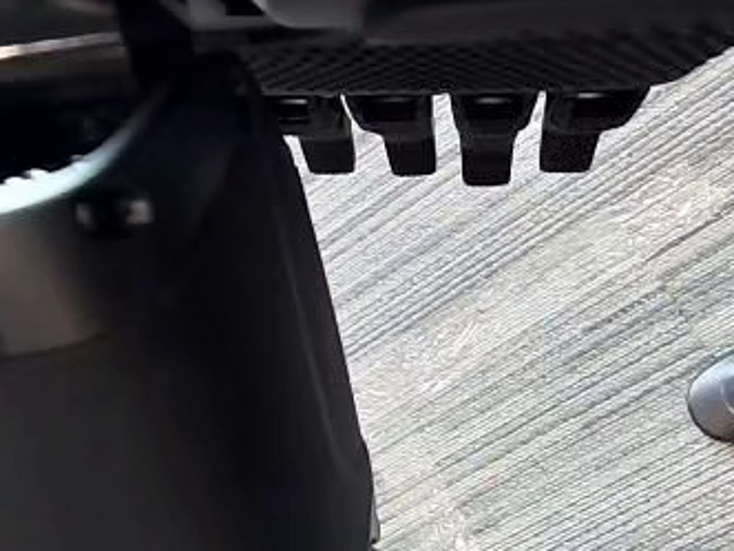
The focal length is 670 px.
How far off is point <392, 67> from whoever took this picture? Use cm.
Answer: 7.2 cm
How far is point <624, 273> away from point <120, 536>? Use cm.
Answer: 55.5 cm
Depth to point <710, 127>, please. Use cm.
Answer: 53.5 cm
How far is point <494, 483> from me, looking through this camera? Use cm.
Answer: 58.1 cm
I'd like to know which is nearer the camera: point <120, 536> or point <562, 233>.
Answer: Point <120, 536>
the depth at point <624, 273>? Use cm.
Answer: 55.1 cm
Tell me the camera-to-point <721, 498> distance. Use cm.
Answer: 50.8 cm
